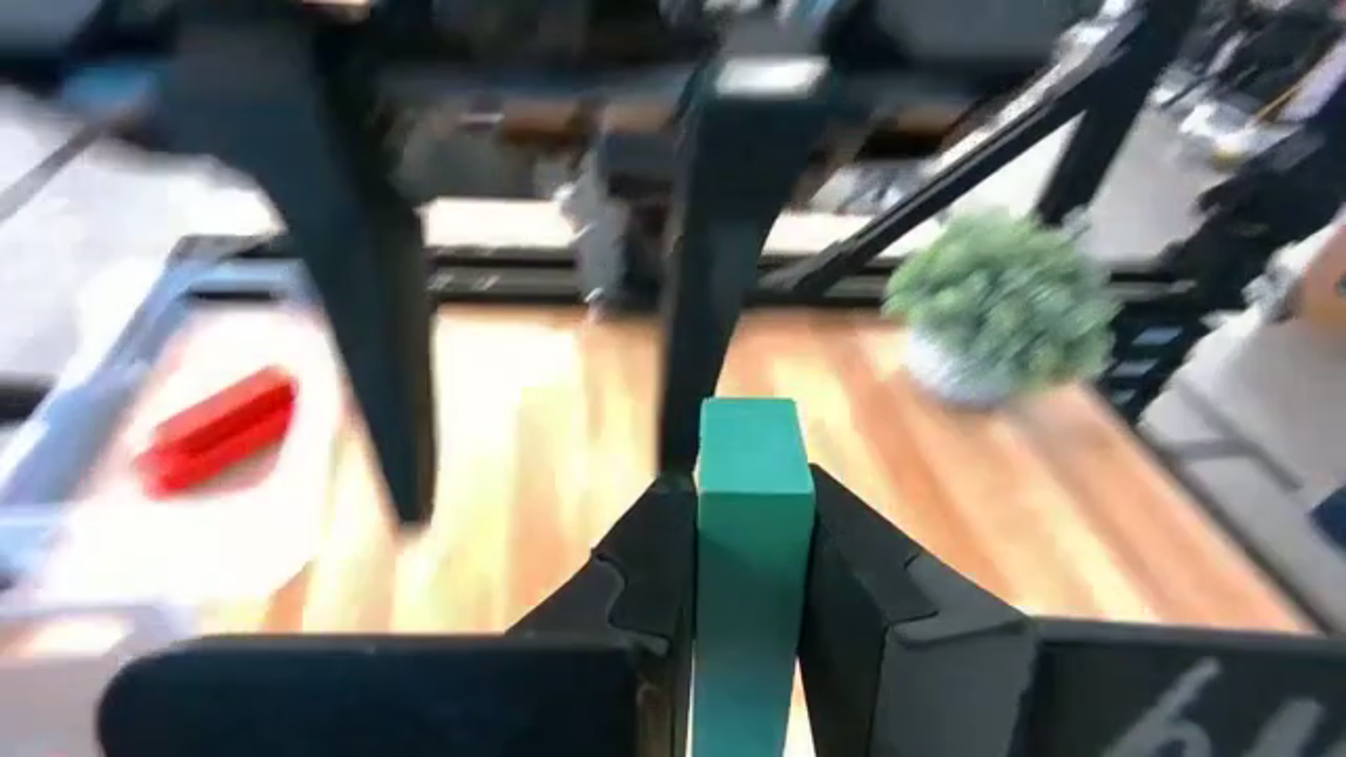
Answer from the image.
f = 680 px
Tell me how wide the red block seen at [211, 430] is.
(A) 6.1 cm
(B) 4.1 cm
(C) 2.8 cm
Answer: (B)
Please compare the green block seen at [751, 501] and the red block seen at [211, 430] and say which is nearer to the camera.
(A) the red block
(B) the green block
Answer: (B)
Determine the distance from the red block seen at [211, 430] to the green block seen at [751, 501].
(A) 27.8 cm
(B) 60.9 cm
(C) 18.8 cm
(D) 41.2 cm
Answer: (D)
